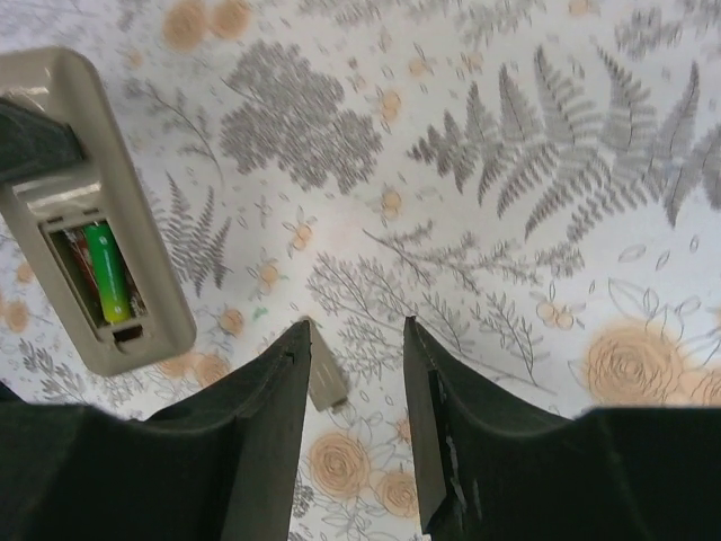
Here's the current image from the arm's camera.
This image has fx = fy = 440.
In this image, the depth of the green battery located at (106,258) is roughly 17.7 centimetres.
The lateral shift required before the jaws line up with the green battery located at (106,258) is 10.1 centimetres left.
